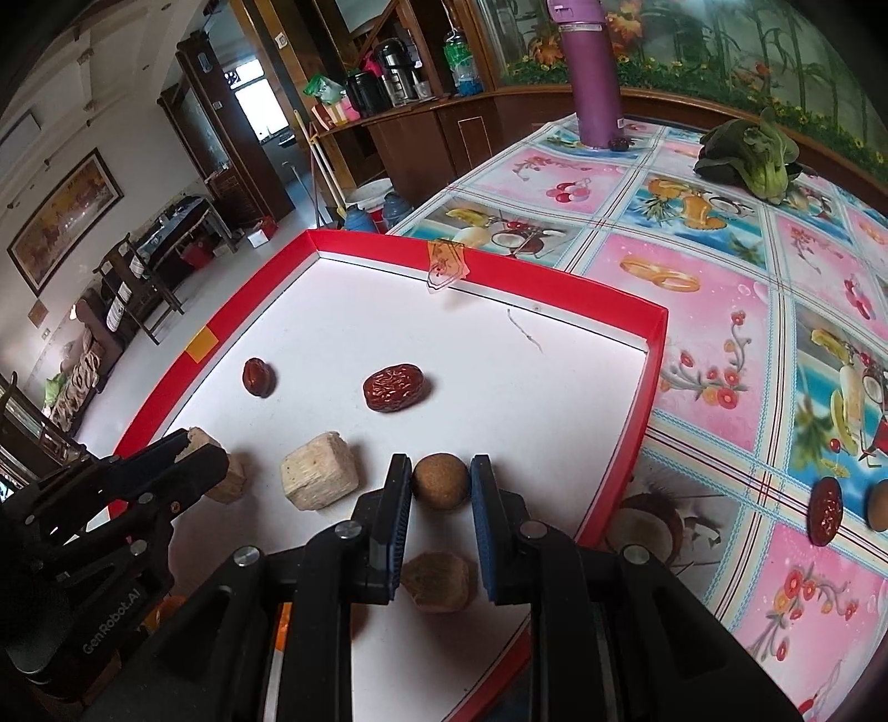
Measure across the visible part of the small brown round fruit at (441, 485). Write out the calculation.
Actual span ≈ 2.0 cm
Endpoints: (441, 453), (441, 511)
Apparent span = 511 - 453 = 58 px
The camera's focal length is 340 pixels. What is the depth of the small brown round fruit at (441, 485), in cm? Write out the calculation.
Depth = focal length · actual span / apparent span = 340 · 2.0 / 58 = 11.7 cm
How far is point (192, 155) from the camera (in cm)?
285.1
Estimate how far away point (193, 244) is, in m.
2.908
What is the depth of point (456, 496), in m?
0.109
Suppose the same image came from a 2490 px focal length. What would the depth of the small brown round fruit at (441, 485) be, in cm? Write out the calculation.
Depth = focal length · actual span / apparent span = 2490 · 2.0 / 58 = 85.9 cm
